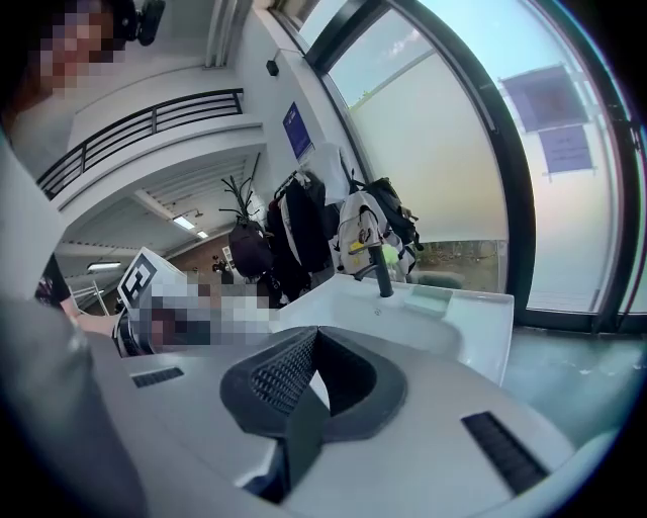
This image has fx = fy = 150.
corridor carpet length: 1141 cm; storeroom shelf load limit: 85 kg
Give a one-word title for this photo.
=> Workspace
Tell me the distance from the viewpoint to the point at (430, 297). A rough figure will do.
=> About 36 cm
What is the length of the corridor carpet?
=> 1141 cm
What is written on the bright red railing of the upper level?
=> The railing on the upper level is black, not red, and no writing can be seen on it.
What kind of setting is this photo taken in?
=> Indoors, beside large windows
Determine whether the point at (331, 136) is positioned at a distance of less than 200 cm from the camera. Reply YES or NO.
=> YES
